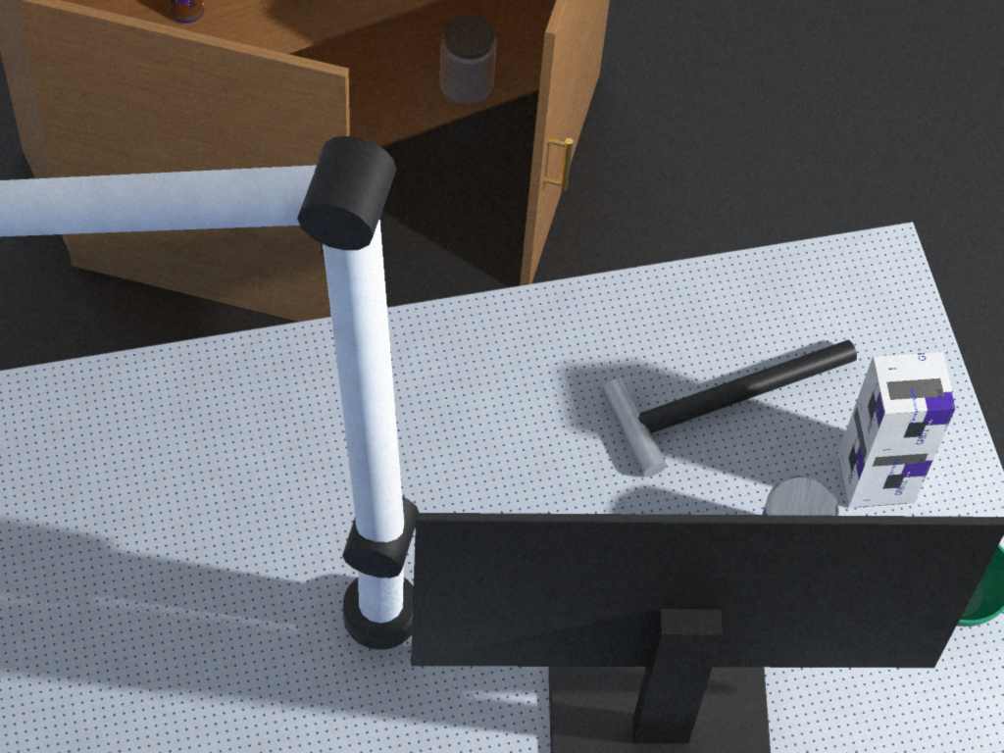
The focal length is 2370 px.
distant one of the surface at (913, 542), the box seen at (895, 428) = the box seen at (895, 428)
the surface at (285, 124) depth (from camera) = 3.15 m
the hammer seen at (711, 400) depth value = 2.55 m
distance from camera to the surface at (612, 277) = 2.65 m
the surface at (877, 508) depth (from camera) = 2.52 m
